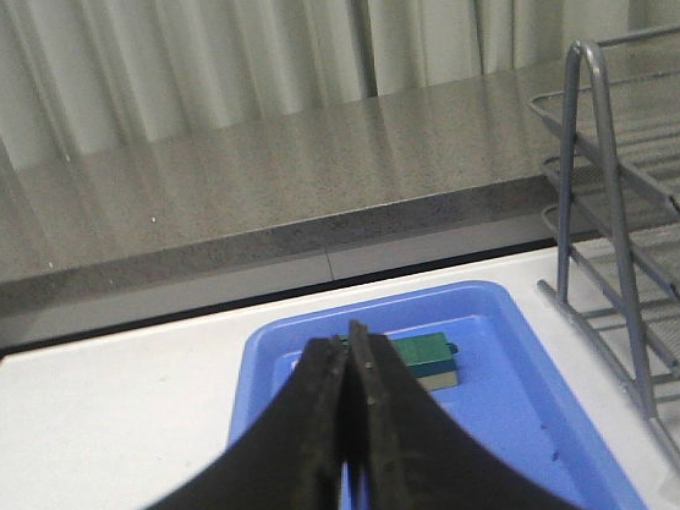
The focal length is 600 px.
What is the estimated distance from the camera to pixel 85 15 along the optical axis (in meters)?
1.189

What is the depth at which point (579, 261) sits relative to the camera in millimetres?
524

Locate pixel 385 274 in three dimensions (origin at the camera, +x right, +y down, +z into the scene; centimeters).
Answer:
(5.5, 2.3, 72.0)

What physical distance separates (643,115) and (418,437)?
0.587 meters

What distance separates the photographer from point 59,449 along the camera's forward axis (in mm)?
561

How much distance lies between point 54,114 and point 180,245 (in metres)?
0.762

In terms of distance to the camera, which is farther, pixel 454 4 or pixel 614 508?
pixel 454 4

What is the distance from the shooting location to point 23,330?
0.739 meters

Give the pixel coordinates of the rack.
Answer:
(639, 215)

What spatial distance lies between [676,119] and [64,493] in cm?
62.8

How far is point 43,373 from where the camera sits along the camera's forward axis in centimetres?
69.1

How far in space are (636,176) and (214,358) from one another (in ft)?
1.458

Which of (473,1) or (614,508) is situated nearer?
(614,508)

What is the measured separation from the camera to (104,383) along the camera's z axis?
2.113 ft

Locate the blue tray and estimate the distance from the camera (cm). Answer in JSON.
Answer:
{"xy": [528, 411], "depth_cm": 47.1}

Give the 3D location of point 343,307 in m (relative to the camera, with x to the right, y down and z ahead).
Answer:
(0.003, 0.054, 0.618)

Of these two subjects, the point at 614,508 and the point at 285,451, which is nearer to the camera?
the point at 285,451

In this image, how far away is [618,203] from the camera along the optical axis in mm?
391

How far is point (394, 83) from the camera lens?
1.270 m
